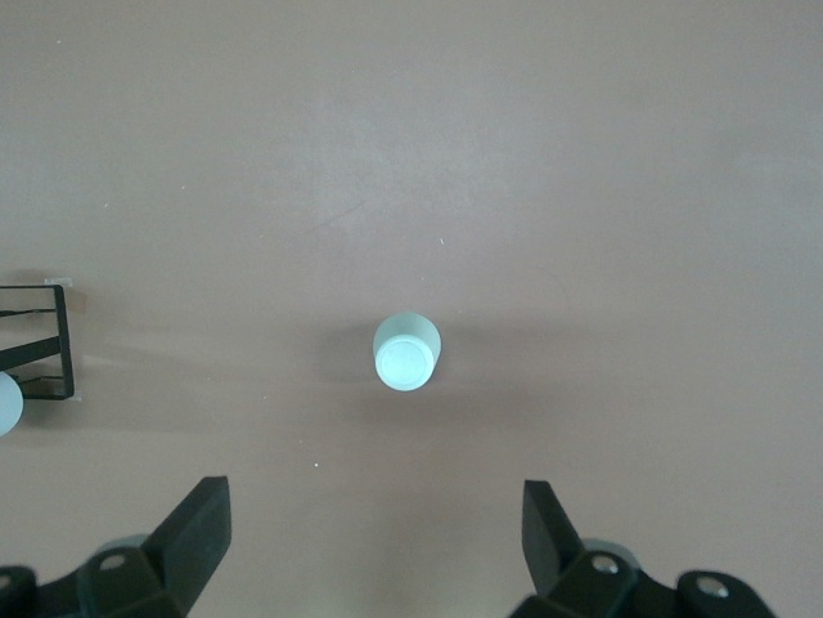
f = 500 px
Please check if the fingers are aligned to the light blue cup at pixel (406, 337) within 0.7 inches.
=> yes
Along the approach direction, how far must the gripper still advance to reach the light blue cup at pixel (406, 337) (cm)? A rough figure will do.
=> 32 centimetres
